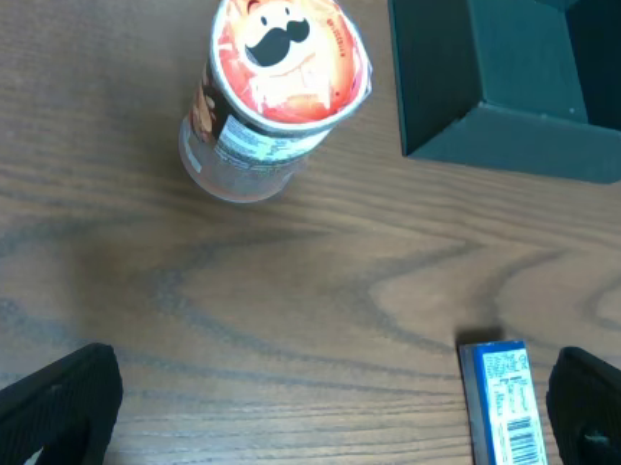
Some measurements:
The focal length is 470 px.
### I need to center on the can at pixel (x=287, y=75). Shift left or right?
With respect to the fingers, the can at pixel (x=287, y=75) is located on the left.

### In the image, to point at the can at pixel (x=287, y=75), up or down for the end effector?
For the fingers to point right at the can at pixel (x=287, y=75), the wrist-cam view says move up.

